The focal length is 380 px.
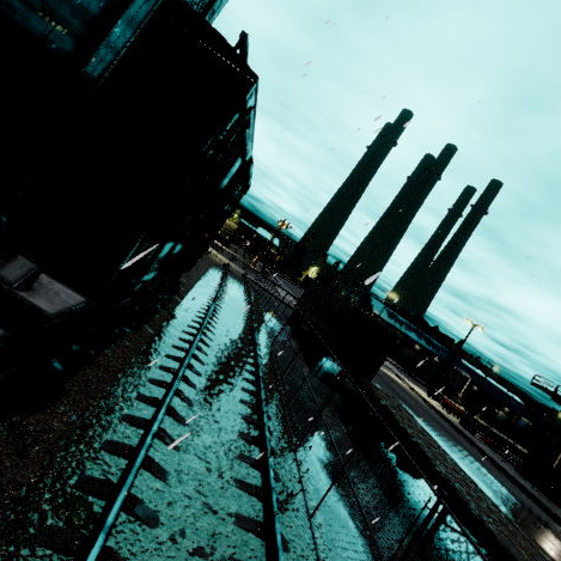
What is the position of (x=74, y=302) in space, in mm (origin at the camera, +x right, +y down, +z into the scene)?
(-2315, 229, 4450)

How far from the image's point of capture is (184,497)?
526 centimetres

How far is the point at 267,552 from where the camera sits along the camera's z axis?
17.0ft

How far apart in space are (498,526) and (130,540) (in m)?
7.85

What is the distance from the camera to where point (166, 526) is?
183 inches

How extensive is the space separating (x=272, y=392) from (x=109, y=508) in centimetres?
719

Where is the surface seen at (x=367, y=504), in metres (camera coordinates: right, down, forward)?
(2.13, 5.35, 9.61)

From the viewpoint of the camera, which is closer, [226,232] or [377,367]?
[377,367]

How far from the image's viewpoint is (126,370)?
743 centimetres

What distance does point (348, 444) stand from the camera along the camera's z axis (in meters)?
12.8

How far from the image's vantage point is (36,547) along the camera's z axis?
359 cm

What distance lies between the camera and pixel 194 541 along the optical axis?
471 cm

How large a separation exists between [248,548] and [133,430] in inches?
87.0

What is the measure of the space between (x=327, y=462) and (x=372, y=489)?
1.87m

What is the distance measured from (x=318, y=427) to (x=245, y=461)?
18.0 ft

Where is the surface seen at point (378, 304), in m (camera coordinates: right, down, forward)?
(19.73, 4.59, 76.23)

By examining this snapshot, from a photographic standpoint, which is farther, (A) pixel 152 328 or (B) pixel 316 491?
(A) pixel 152 328

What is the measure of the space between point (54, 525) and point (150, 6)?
14.5 ft

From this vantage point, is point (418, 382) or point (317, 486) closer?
point (317, 486)

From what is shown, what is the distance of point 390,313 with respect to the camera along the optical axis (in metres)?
76.1

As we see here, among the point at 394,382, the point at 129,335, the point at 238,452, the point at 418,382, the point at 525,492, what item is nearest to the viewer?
the point at 238,452

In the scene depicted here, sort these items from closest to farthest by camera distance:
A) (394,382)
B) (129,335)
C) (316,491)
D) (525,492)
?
(316,491)
(129,335)
(525,492)
(394,382)

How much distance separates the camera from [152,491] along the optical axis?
4.98m
